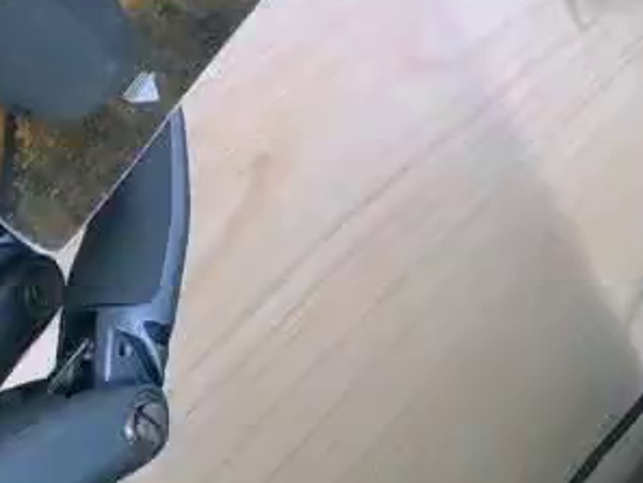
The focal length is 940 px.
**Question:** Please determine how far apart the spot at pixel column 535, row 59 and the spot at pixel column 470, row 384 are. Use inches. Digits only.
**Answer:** 5.0

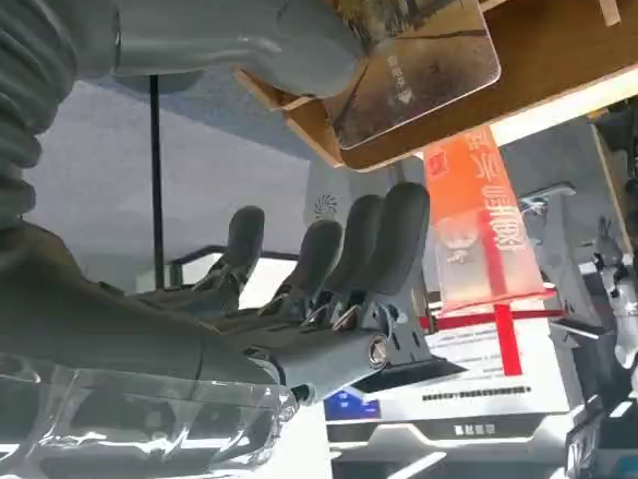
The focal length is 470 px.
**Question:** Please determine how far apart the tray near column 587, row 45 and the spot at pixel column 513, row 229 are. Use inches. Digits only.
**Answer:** 9.3

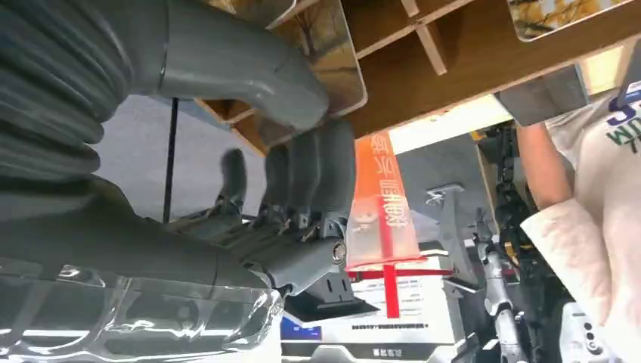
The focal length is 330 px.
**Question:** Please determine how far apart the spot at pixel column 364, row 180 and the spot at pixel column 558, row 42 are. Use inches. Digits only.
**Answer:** 10.3

